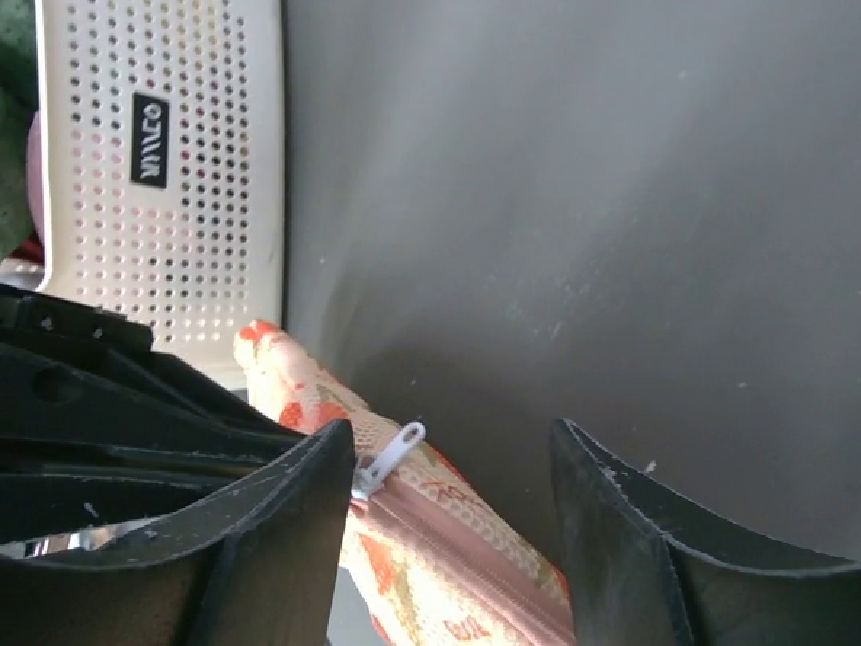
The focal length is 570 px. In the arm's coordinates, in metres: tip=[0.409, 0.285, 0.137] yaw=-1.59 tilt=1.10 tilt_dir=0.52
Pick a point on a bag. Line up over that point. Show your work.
Bag: at (470, 604)
Where the gripper would land: (658, 404)
Error right in the picture ≈ 0.007 m (measured parallel to the ground, though from here the point appears left of the landing spot)
Error up in the picture ≈ -0.044 m
Picture right, in the arm's axes = (cos(yaw), sin(yaw)) = (cos(-1.59), sin(-1.59)) = (-0.019, -1.000)
Picture up, in the arm's axes = (-sin(yaw), cos(yaw)) = (1.000, -0.019)
Move = error right × picture right + error up × picture up = 0.007 × (-0.019, -1.000) + (-0.044) × (1.000, -0.019) = (-0.044, -0.006) m
Goal = tip + move = (0.409, 0.285) + (-0.044, -0.006) = (0.365, 0.279) m
Length of the move = √((-0.044)² + (-0.006)²) = 0.044 m
Lined up before moving (within 0.02 m)? 0.044 ≥ 0.02, so no
